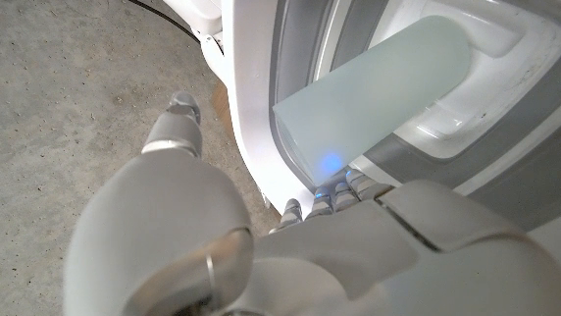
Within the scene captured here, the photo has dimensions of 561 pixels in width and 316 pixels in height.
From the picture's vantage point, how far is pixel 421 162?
26.1 centimetres

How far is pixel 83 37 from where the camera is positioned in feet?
2.23

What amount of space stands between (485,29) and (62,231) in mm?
905

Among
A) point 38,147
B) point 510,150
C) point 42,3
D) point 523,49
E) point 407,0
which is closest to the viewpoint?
point 510,150

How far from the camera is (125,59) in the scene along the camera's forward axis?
723 mm

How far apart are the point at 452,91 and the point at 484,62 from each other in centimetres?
3.4

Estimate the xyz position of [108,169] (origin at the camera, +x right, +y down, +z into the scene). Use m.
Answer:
(-0.515, 0.032, 0.646)

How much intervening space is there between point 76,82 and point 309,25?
78.3 centimetres

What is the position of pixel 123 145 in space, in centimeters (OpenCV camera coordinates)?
(-49.0, -3.4, 67.5)

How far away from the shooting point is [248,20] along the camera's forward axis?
0.17 metres

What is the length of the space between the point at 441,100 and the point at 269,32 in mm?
209

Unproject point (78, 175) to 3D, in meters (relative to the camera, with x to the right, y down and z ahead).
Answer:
(-0.574, 0.046, 0.613)

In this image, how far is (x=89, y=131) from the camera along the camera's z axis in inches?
25.30

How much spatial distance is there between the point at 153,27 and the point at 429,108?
0.90 m

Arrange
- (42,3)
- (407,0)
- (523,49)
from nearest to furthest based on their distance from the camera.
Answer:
(523,49) < (407,0) < (42,3)

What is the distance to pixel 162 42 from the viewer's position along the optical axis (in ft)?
2.59

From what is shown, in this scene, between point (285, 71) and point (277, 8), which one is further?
point (285, 71)

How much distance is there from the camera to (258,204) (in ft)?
2.76

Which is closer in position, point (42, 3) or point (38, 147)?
point (38, 147)

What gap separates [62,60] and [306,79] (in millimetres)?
807

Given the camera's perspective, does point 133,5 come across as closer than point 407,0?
No

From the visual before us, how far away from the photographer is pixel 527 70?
0.655 ft

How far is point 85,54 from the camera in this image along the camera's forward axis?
0.68 m
